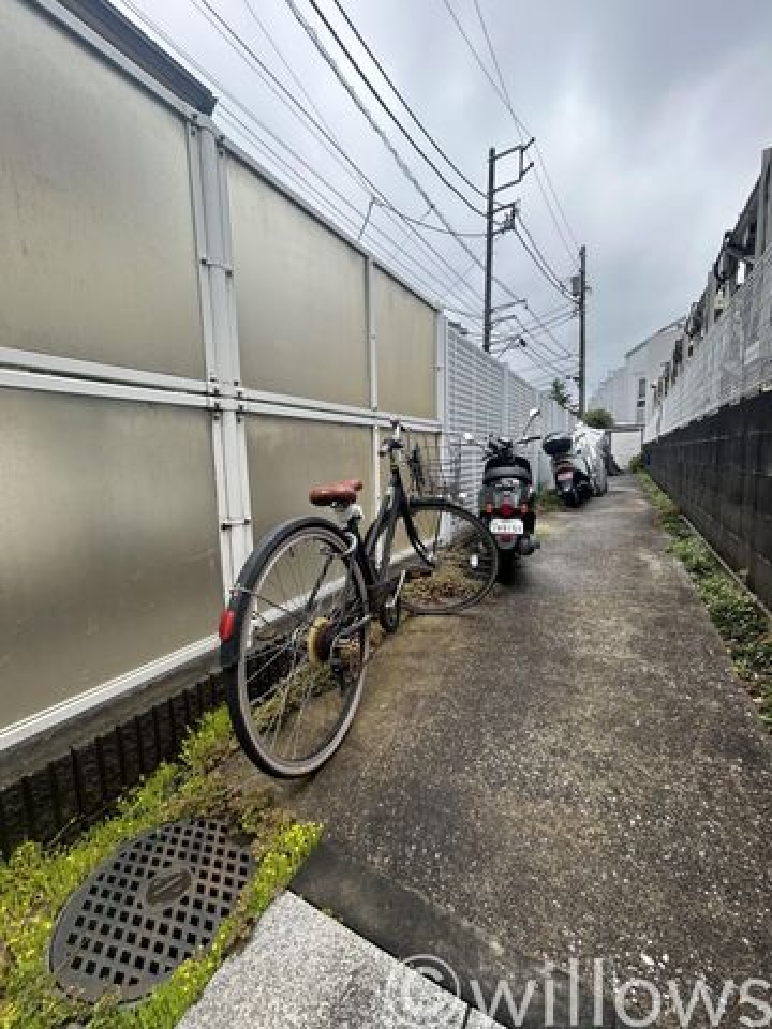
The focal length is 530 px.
1 foot wide hole, the bicycle at (339, 609) pass or not
(Y/N)
N.
Report the depth value at the bicycle at (339, 609). Roughly is fine. Reply in plain English.
Roughly 6 feet from the viewpoint.
